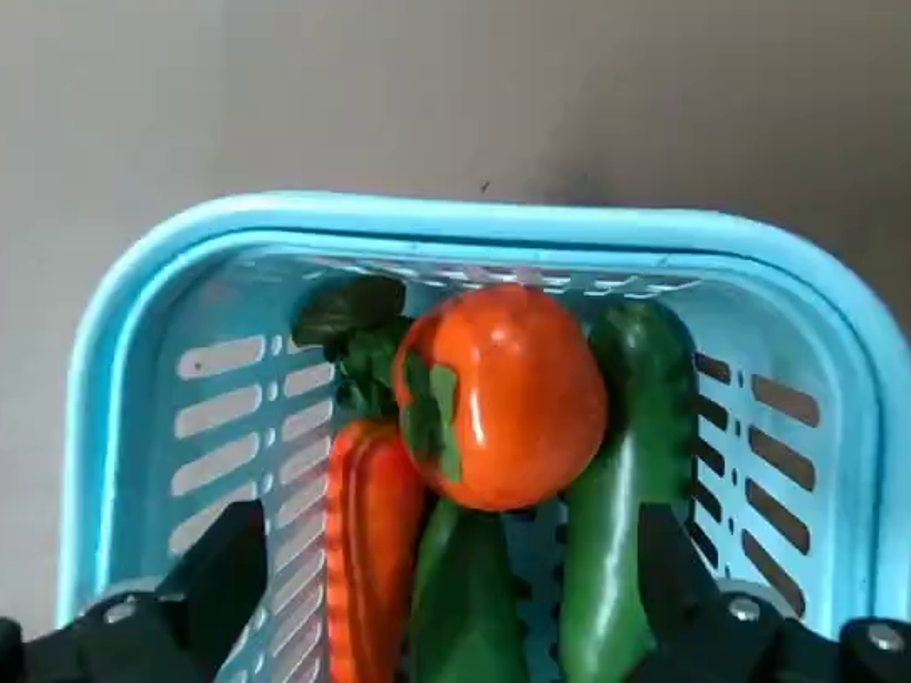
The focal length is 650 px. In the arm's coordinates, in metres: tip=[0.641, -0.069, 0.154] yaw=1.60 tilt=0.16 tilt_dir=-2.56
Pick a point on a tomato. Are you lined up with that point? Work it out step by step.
Tomato: at (497, 400)
Going straight down, the gripper lands at: (483, 447)
Gap right in the picture ~ 0.004 m
Gap up in the picture ~ 0.017 m
Picture right, in the arm's axes = (cos(yaw), sin(yaw)) = (cos(1.60), sin(1.60)) = (-0.029, 1.000)
Picture up, in the arm's axes = (-sin(yaw), cos(yaw)) = (-1.000, -0.029)
Move = gap right * picture right + gap up * picture up = 0.004 * (-0.029, 1.000) + 0.017 * (-1.000, -0.029) = (-0.017, 0.004) m
Goal = tip + move = (0.641, -0.069) + (-0.017, 0.004) = (0.624, -0.065) m
Distance to move = sqrt((-0.017)**2 + 0.004**2) = 0.017 m
Lined up (within 0.02 m)? 0.017 < 0.02, so yes
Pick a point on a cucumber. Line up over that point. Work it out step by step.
Cucumber: at (616, 514)
Going straight down, the gripper lands at: (483, 447)
Gap right in the picture ~ 0.048 m
Gap up in the picture ~ -0.035 m
Picture right, in the arm's axes = (cos(yaw), sin(yaw)) = (cos(1.60), sin(1.60)) = (-0.029, 1.000)
Picture up, in the arm's axes = (-sin(yaw), cos(yaw)) = (-1.000, -0.029)
Move = gap right * picture right + gap up * picture up = 0.048 * (-0.029, 1.000) + (-0.035) * (-1.000, -0.029) = (0.034, 0.049) m
Goal = tip + move = (0.641, -0.069) + (0.034, 0.049) = (0.675, -0.020) m
Distance to move = sqrt(0.034**2 + 0.049**2) = 0.060 m
Lined up already (within 0.02 m)? 0.060 >= 0.02, so no
